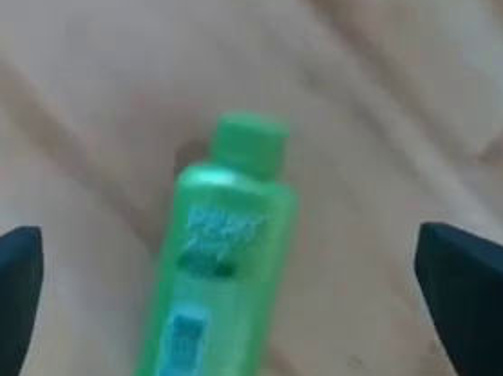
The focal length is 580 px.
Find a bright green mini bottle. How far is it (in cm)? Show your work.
Pixel: (212, 299)
Endpoints: (159, 259), (278, 286)
Size in the image = √((278 - 159)² + (286 - 259)²) = 122 px
Actual size ≈ 3.8 cm
Distance from the camera = focal length × actual size / size in the image = 580 × 3.8 / 122 = 18.1 cm
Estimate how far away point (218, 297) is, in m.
0.169
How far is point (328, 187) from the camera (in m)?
0.201
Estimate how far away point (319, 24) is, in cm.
19.8
